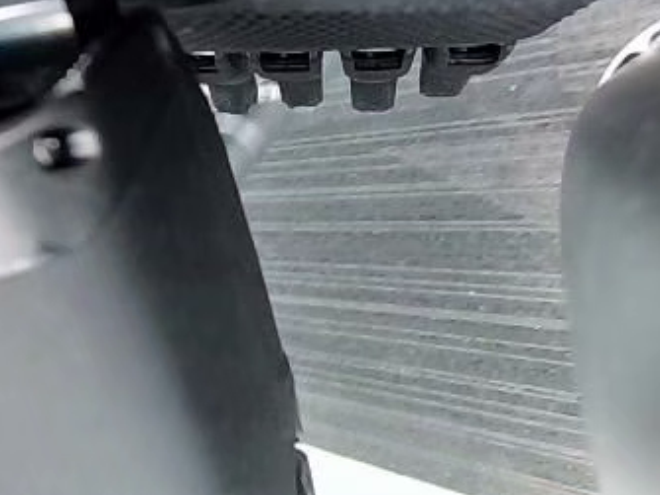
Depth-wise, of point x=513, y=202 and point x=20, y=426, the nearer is point x=20, y=426.
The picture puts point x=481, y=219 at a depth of 70 cm.
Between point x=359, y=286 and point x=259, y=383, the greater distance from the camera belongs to point x=359, y=286.
